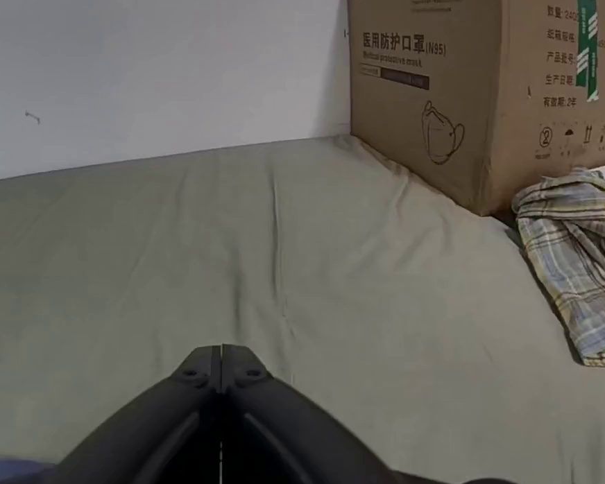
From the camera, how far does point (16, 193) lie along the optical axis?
78.4cm

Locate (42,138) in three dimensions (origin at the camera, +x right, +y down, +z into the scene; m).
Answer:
(-0.707, -0.274, 0.888)

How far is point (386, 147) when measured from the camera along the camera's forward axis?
1.002m

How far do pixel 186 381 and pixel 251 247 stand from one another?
504 millimetres

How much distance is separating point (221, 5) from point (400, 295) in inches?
33.85

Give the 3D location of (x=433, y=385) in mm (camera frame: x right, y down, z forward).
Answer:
(134, 144, 371)

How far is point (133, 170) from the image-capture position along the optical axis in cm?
90.9

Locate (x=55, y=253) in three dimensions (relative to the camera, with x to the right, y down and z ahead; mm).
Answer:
(-400, 29, 558)

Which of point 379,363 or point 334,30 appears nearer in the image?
point 379,363

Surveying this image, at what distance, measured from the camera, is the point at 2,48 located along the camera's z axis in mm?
730

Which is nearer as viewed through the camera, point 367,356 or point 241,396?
point 241,396

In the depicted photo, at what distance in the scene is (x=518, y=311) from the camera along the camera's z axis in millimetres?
460

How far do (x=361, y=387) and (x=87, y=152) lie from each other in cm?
95.3

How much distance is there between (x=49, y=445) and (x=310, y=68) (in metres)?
1.075

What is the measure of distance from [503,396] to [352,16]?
3.337 ft

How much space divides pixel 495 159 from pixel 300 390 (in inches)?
20.81

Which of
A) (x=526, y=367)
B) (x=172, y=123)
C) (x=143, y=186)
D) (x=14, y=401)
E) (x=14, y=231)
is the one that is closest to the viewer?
(x=14, y=401)

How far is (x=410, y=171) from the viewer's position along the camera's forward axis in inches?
34.90

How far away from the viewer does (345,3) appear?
3.286 ft

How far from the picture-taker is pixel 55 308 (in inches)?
17.37

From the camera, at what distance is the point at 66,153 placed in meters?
0.932

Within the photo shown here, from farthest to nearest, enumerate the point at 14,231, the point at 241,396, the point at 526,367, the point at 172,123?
the point at 172,123 → the point at 14,231 → the point at 526,367 → the point at 241,396

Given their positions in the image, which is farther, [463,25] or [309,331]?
[463,25]
